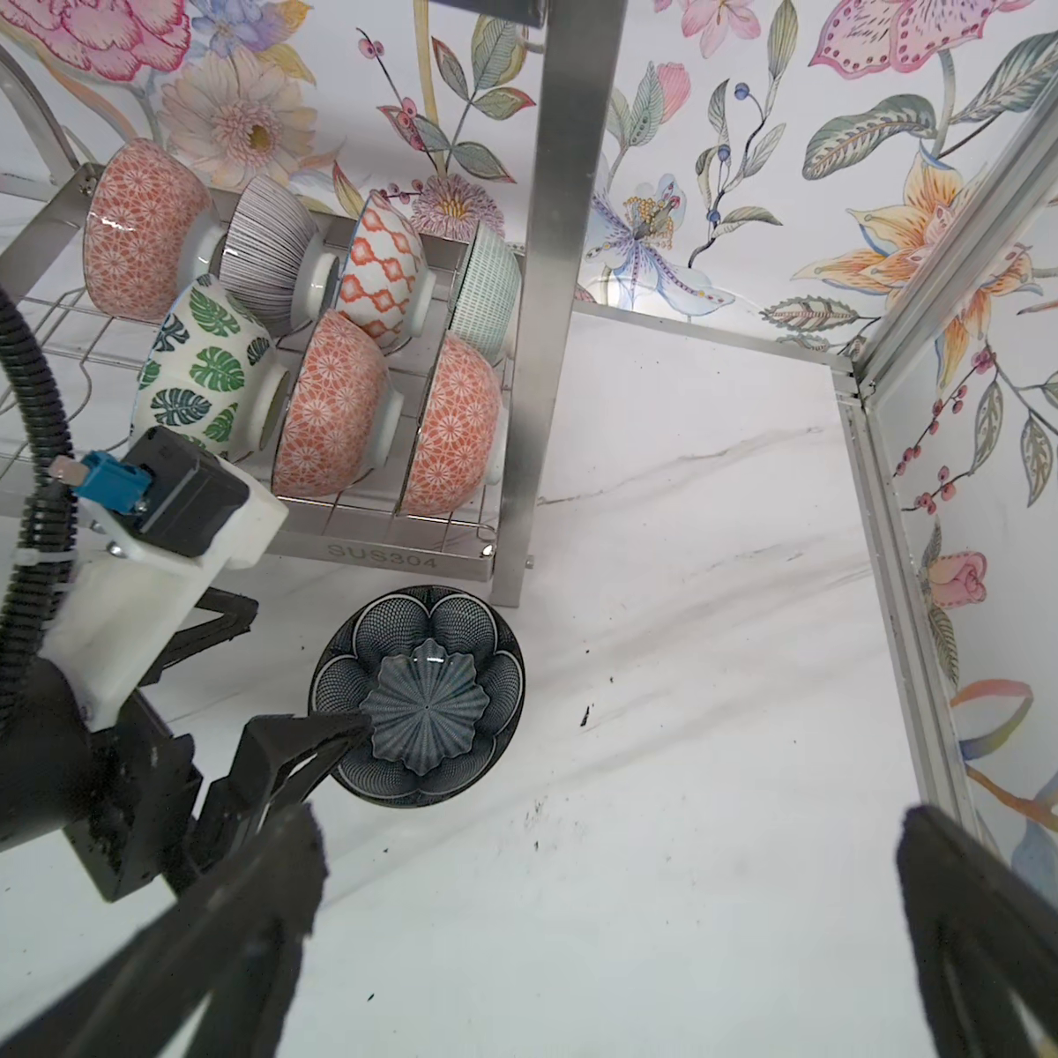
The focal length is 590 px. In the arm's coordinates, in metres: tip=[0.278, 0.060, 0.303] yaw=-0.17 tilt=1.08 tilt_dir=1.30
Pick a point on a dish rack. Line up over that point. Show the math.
Dish rack: at (567, 274)
Where the gripper would land: (501, 908)
Offset right in the picture ≈ -0.005 m (measured in the arm's xy plane; from this camera angle, the point appears right of the landing spot)
Offset up in the picture ≈ 0.171 m
Picture right, in the arm's axes = (cos(yaw), sin(yaw)) = (cos(-0.17), sin(-0.17)) = (0.986, -0.169)
Picture up, in the arm's axes = (-sin(yaw), cos(yaw)) = (0.169, 0.986)
Move = offset right × picture right + offset up × picture up = -0.005 × (0.986, -0.169) + 0.171 × (0.169, 0.986) = (0.024, 0.169) m
Target = tip + move = (0.278, 0.060) + (0.024, 0.169) = (0.302, 0.229) m
Length of the move = √(0.024² + 0.169²) = 0.171 m
Already lined up (within 0.02 m)? 0.171 ≥ 0.02, so no
